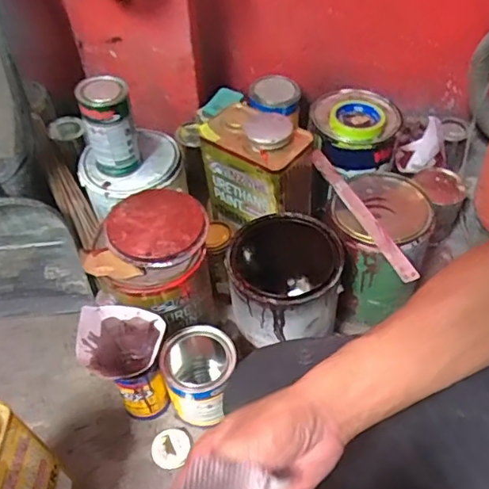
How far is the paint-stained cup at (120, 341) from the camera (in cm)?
74.9
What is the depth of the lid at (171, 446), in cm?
82.1
